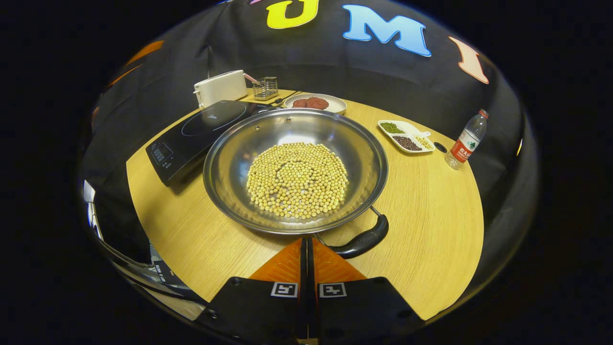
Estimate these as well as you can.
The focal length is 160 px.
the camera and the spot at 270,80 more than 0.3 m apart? Yep
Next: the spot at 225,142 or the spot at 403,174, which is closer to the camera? The spot at 225,142
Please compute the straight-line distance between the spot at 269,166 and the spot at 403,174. 0.276 m
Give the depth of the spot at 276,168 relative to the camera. 0.263 m
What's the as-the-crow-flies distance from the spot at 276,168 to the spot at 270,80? 0.524 m
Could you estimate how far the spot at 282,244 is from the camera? 0.186 m
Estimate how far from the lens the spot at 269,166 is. 0.264 m
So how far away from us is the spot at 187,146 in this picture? 0.252 m
